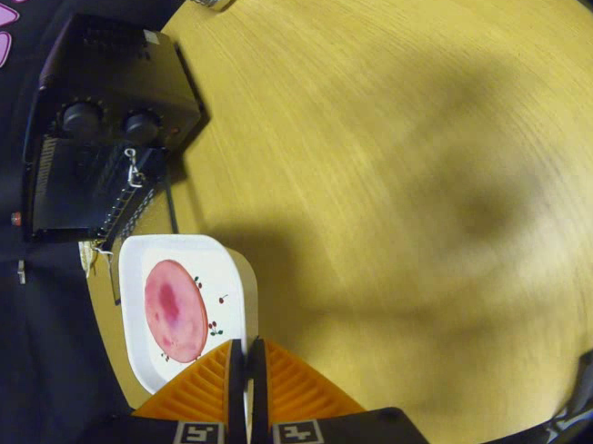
From where the camera sits, does the black toaster oven at (107,130) lie nearer than the surface at (377,242)?
A: Yes
B: No
B
distance from camera to the surface at (150,181)?
A: 344 millimeters
B: 187 millimeters
C: 632 millimeters
A
I'd like the distance from the camera to the surface at (206,123).
A: 311 millimeters
B: 640 millimeters
A
Where along the depth axis is the surface at (195,219), counting from the camera?
A: 74 millimeters
B: 320 millimeters
C: 669 millimeters
D: 154 millimeters
B
depth of the surface at (178,75)
A: 178 millimeters
B: 293 millimeters
C: 108 millimeters
B
From the camera, how far is the surface at (185,137)?
A: 310 millimeters
B: 149 millimeters
A
In this image, is the surface at (230,177) over 400 millimeters away from the camera?
A: No
B: Yes
A
